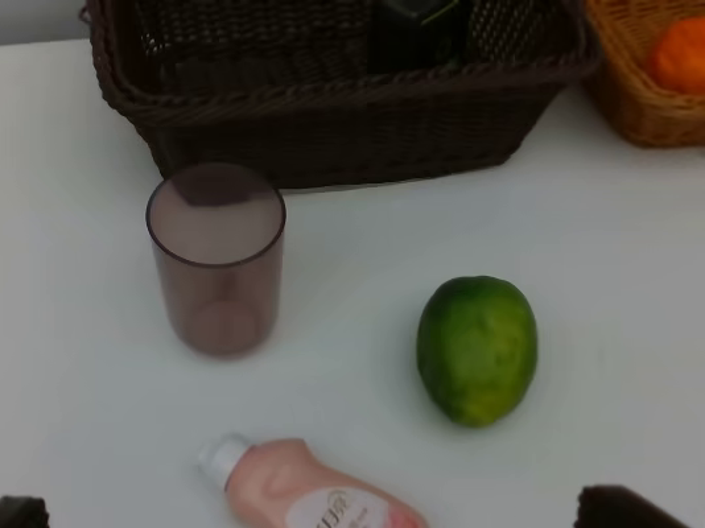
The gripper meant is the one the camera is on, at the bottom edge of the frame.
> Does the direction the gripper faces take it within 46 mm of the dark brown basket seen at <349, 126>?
yep
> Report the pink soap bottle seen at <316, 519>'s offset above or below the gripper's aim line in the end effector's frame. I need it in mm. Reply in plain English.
In the gripper's frame, the pink soap bottle seen at <316, 519> sits relative to its pointing line, up or down, at 158 mm down.
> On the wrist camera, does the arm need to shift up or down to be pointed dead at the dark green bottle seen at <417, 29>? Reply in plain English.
For the jaws to point directly at the dark green bottle seen at <417, 29>, the camera frame direction is up.
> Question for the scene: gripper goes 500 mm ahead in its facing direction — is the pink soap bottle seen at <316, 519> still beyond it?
nope
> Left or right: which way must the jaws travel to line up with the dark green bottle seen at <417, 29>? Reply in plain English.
The side of the gripper that the dark green bottle seen at <417, 29> is on is the right.
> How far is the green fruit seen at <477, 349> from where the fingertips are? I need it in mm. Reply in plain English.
From the end effector fingertips to the green fruit seen at <477, 349> it is 298 mm.
